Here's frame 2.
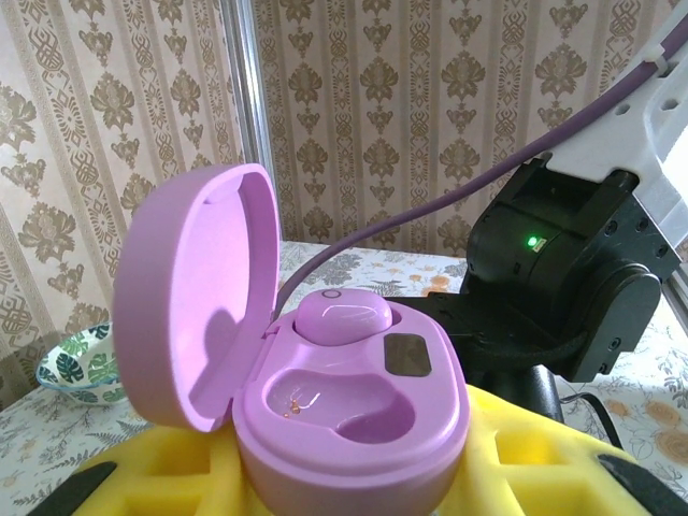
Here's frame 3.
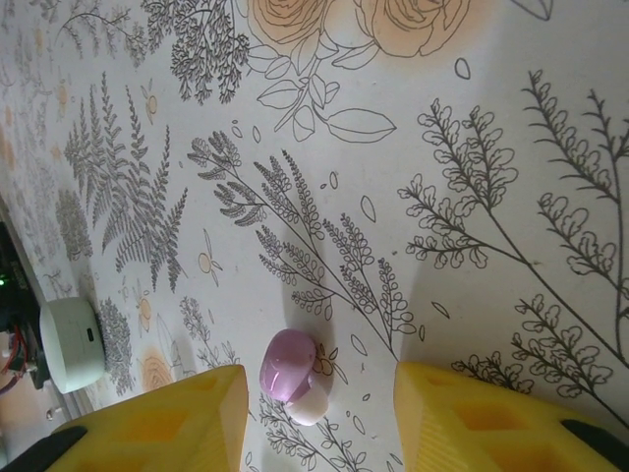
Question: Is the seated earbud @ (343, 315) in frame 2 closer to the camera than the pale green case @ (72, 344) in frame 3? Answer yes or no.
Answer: yes

